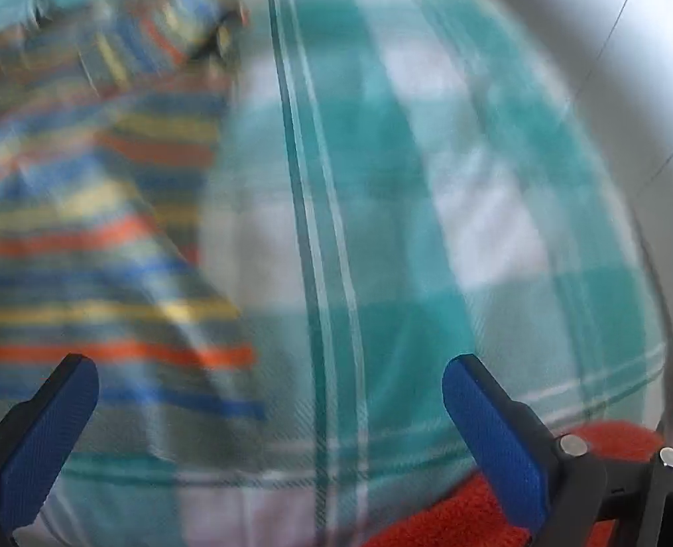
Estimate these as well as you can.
Q1. Find the plaid sheet and give the pixel.
A1. (429, 182)

